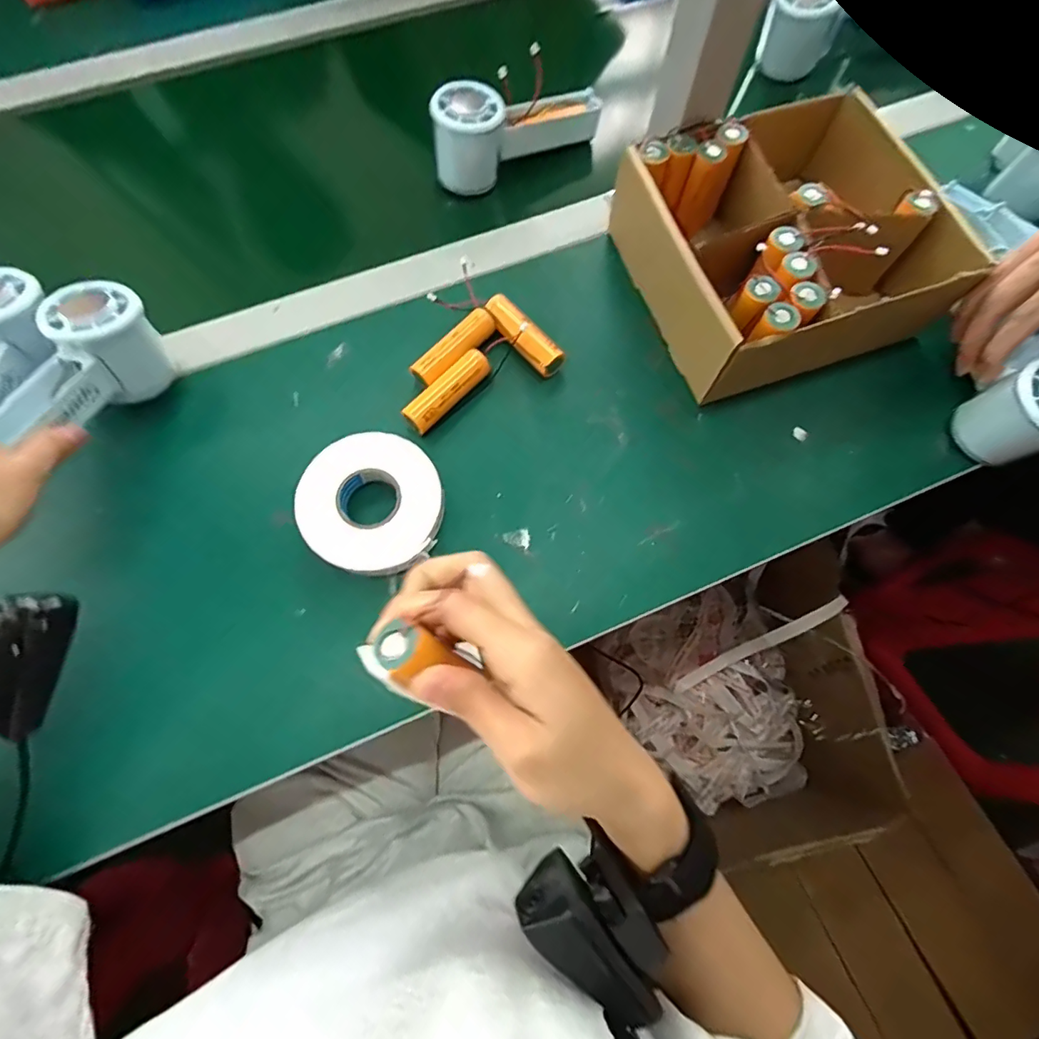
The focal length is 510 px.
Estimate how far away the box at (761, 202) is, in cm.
38.5
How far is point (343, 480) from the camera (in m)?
0.337
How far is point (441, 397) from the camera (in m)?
0.366
